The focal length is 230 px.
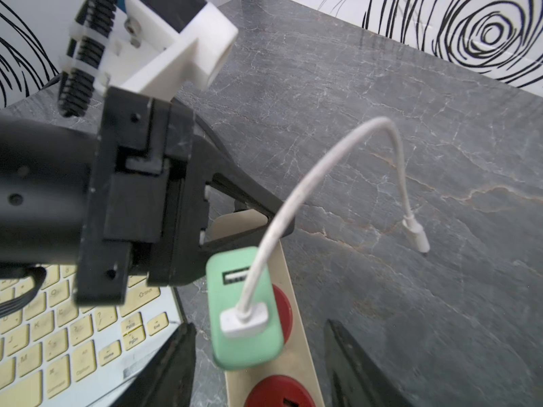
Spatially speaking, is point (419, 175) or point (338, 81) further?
point (338, 81)

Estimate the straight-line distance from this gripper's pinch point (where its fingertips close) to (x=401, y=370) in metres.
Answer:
0.10

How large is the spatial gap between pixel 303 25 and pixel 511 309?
39.0 cm

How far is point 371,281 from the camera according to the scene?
0.540ft

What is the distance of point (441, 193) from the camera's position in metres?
0.20

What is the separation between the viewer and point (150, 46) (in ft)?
0.38

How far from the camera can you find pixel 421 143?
0.23 metres

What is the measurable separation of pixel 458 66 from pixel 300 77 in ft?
0.60

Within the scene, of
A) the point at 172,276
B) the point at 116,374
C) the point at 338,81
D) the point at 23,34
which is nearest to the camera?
the point at 172,276

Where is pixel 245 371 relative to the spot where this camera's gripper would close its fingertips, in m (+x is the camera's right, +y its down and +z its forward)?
(-0.009, 0.029, 0.020)

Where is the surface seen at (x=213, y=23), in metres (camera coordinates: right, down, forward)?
(-0.031, -0.088, 0.118)

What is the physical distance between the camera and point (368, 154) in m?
0.22

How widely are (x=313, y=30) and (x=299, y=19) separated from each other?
4.2 cm

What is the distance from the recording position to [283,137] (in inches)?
9.40

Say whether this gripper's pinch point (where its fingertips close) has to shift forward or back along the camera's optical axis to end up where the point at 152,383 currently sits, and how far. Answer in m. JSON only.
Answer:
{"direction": "back", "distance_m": 0.034}

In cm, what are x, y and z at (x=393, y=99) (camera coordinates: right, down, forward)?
(13.3, -10.6, 25.8)

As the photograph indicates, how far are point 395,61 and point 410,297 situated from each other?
267 millimetres

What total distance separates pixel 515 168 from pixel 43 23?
60.8 centimetres

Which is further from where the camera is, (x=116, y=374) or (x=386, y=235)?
(x=386, y=235)

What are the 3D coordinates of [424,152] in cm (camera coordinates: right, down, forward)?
(14.1, -4.4, 21.9)

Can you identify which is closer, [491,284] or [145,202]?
[145,202]

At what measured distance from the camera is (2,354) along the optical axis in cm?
14.8

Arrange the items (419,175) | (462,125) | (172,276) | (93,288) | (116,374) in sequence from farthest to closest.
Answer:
1. (462,125)
2. (419,175)
3. (116,374)
4. (172,276)
5. (93,288)

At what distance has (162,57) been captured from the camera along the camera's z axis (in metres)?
0.10

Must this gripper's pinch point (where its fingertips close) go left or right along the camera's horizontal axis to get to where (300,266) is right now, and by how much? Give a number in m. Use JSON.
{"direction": "right", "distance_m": 0.026}

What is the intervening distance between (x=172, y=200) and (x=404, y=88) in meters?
0.28

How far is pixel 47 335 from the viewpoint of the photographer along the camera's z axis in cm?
15.3
